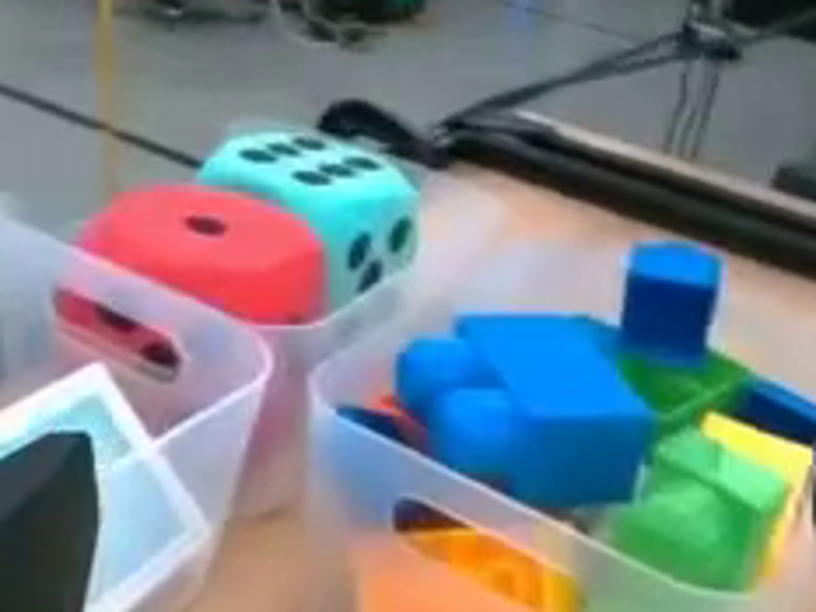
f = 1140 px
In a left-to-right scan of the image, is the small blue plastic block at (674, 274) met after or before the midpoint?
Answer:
after
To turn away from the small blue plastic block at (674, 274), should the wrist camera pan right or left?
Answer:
left
